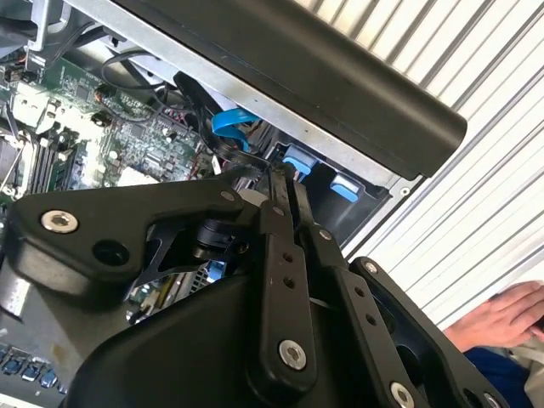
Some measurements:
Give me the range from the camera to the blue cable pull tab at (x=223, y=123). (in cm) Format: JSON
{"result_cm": 17.7}
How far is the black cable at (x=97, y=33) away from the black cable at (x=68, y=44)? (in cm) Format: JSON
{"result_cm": 1.8}
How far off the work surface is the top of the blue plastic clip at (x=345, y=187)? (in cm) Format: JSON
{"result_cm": 15.1}
